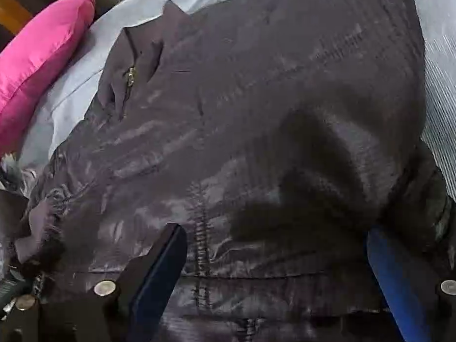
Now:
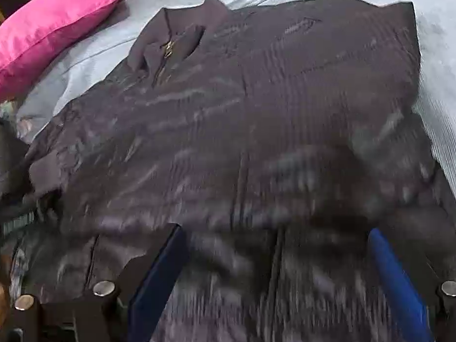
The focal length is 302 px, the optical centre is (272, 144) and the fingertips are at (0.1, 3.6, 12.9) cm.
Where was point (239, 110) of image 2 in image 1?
[199, 141]
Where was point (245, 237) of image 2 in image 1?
[214, 327]
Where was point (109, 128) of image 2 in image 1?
[86, 174]
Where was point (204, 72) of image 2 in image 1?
[163, 97]
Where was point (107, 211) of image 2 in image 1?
[92, 271]
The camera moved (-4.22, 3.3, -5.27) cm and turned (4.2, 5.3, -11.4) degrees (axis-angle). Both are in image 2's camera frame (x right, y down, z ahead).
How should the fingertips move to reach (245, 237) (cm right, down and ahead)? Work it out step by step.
Match in image 1: (214, 327)
Lens distortion: too large to triangulate
Estimated depth ≈ 16.7 cm
Right of the camera ≈ -1.5 cm
Down from the camera ≈ 5.4 cm
Offset = (right, down, depth) - fingertips = (-1.5, 5.4, 16.7) - (0.1, 3.6, 12.9) = (-1.6, 1.8, 3.8) cm
Between the fingers? no
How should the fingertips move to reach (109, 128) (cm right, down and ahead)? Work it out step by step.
Match in image 1: (86, 174)
Lens distortion: too large to triangulate
Estimated depth ≈ 28.7 cm
Right of the camera ≈ -17.3 cm
Down from the camera ≈ -1.6 cm
Offset = (right, down, depth) - fingertips = (-17.3, -1.6, 28.7) - (0.1, 3.6, 12.9) = (-17.4, -5.2, 15.8) cm
Between the fingers? no
